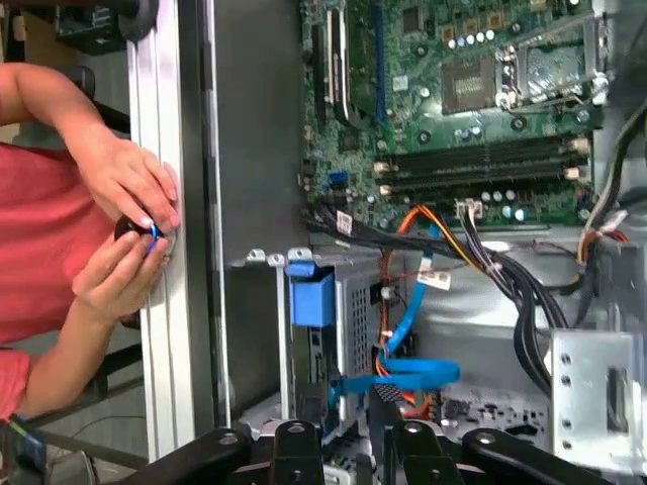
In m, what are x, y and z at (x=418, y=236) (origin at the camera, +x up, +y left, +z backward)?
(0.008, -0.074, -0.307)

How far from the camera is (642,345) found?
0.547ft

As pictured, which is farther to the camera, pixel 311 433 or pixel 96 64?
pixel 96 64

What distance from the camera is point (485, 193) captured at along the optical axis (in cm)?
31.8

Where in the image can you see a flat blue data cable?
(404,369)

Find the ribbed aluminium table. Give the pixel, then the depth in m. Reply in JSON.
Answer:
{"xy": [163, 121], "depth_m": 0.536}

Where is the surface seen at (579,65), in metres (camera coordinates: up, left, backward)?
(0.134, -0.191, -0.293)

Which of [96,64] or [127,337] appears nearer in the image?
[127,337]

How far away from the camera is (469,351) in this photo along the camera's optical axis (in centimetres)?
35.7

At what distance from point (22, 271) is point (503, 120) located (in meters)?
0.725

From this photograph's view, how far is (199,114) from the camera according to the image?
26.5 cm

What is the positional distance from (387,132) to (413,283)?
14.2 cm

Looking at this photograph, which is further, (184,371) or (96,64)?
(96,64)

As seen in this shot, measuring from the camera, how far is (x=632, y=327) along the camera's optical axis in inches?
7.37

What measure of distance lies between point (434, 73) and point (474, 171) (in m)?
0.095

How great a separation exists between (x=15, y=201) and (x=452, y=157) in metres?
0.687

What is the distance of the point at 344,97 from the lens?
31.0 cm

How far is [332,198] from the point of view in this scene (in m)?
0.362

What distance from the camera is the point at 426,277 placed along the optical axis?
1.009 ft
